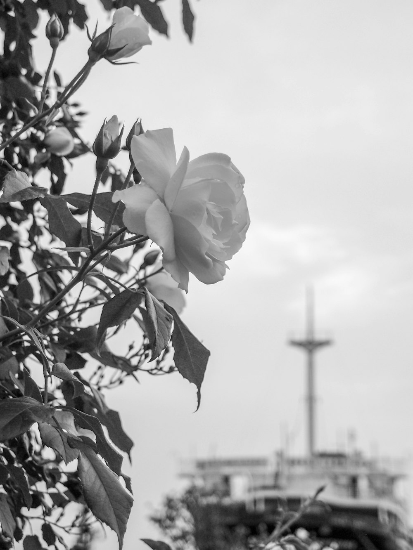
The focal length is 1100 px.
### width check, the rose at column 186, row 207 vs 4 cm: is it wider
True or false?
True

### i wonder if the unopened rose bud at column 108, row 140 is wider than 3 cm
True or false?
False

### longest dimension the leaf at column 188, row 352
6.9 cm

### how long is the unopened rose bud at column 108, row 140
2.5 cm

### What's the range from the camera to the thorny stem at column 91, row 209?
59.9 cm

